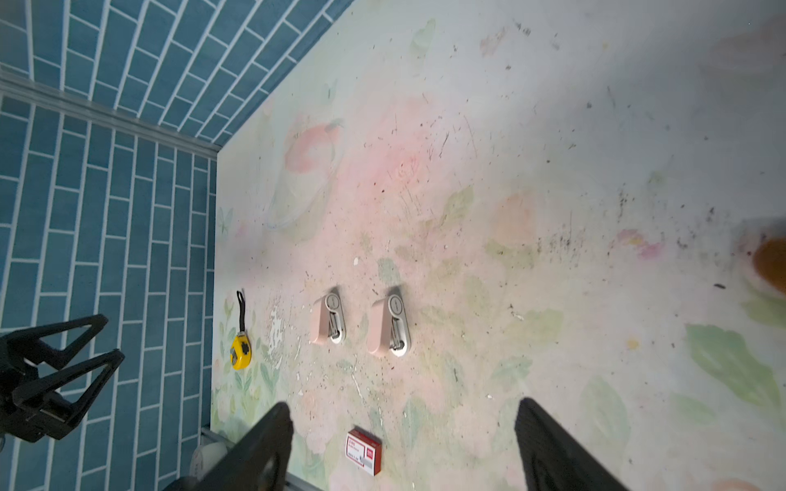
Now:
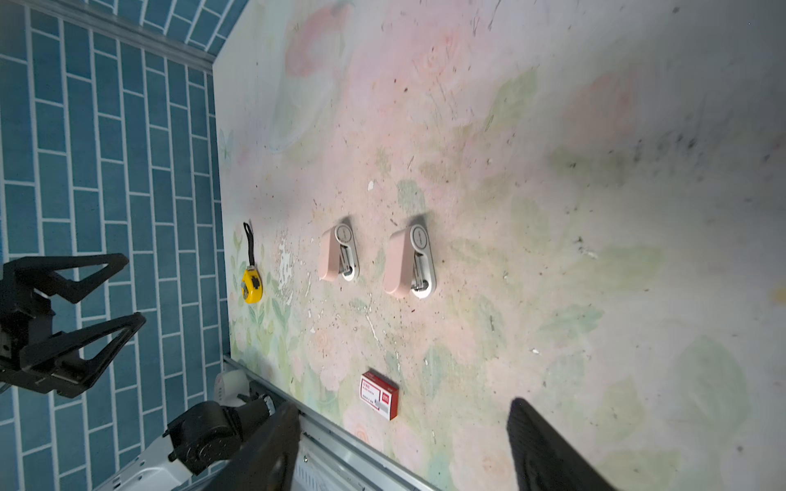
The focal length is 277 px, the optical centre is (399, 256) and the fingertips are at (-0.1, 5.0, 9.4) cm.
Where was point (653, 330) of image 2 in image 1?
[565, 373]
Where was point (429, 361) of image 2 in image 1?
[408, 413]
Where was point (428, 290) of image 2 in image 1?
[404, 349]
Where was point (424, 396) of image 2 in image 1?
[404, 448]
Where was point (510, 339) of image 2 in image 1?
[470, 387]
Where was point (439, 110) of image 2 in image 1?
[408, 208]
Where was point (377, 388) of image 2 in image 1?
[362, 444]
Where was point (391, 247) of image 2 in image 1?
[373, 313]
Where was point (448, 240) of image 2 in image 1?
[419, 307]
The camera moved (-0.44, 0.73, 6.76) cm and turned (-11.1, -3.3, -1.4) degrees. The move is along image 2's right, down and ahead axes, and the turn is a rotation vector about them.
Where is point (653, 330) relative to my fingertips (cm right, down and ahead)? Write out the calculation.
Match in image 1: (565, 373)
Lens distortion: small
Corrected for the turn = (565, 373) rotated by (11.1, 3.3, 1.4) degrees = (574, 321)
Shift in x = 574 - 653 = -79 px
Pixels from centre = 574 - 399 = 175 px
Depth = (focal length × move right - pixels from centre × move ahead) / shift = (277 × (-0.44) - 175 × 6.76) / (-79) = (-121.88 - 1183) / (-79) = -1304.88 / (-79) = 16.5 cm
Right of the camera ≈ 15.2 cm
Down from the camera ≈ 4.1 cm
Offset = (right, down, depth) - fingertips = (15.2, 4.1, 16.5) - (-0.1, 5.0, 9.4) = (15.3, -0.9, 7.1) cm
Between the fingers? no
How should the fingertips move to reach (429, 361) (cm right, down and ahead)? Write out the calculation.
Match in image 1: (408, 413)
Lens distortion: small, but non-square pixels can throw off triangulation
Depth by eye ≈ 28.2 cm
Right of the camera ≈ 3.1 cm
Down from the camera ≈ 10.0 cm
Offset = (right, down, depth) - fingertips = (3.1, 10.0, 28.2) - (-0.1, 5.0, 9.4) = (3.2, 5.0, 18.8) cm
Between the fingers? no
